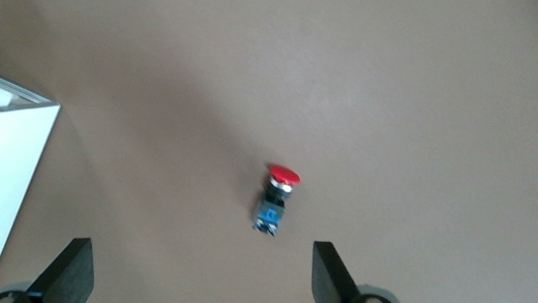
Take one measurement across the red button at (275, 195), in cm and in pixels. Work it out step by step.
True size ~ 8.2 cm
Edges: (263, 232), (286, 168)
Apparent size = sqrt((286 - 263)**2 + (232 - 168)**2) = 68 px
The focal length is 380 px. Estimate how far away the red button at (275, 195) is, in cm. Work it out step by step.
Depth = focal length * true size / apparent size = 380 * 8.2 / 68 = 45.8 cm
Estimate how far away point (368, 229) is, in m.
0.477
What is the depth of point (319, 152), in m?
0.472
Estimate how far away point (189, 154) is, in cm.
48.3
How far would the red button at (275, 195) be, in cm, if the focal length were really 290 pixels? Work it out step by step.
Depth = focal length * true size / apparent size = 290 * 8.2 / 68 = 35.0 cm
